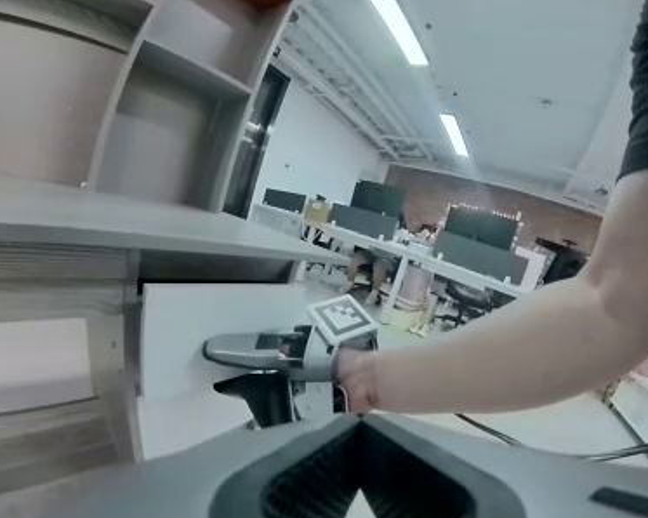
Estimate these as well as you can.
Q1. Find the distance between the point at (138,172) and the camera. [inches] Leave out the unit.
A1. 21.2

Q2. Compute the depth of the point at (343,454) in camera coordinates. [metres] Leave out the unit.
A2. 0.081

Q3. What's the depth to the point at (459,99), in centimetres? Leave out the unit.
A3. 298.7

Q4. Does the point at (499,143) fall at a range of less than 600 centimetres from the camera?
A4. yes

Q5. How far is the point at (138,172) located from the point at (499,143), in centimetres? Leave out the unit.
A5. 479.0

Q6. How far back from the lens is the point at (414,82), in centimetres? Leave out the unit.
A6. 296.7

